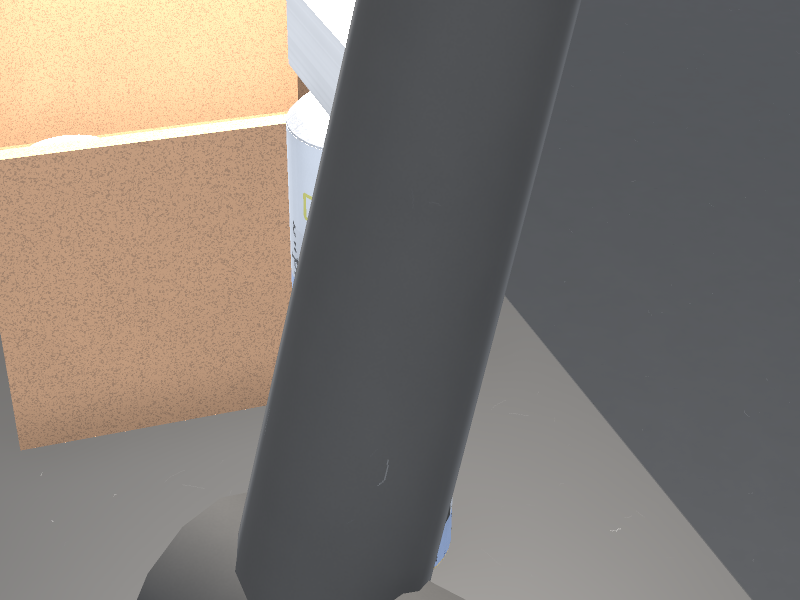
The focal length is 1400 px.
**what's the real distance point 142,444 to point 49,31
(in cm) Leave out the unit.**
39.4

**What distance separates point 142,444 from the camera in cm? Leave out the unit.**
74.8

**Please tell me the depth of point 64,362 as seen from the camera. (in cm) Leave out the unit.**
72.3

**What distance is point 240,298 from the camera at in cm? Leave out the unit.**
73.7

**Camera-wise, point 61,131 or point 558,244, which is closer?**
point 61,131

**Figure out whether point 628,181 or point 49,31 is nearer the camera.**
point 49,31

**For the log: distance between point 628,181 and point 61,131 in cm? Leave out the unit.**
214.6

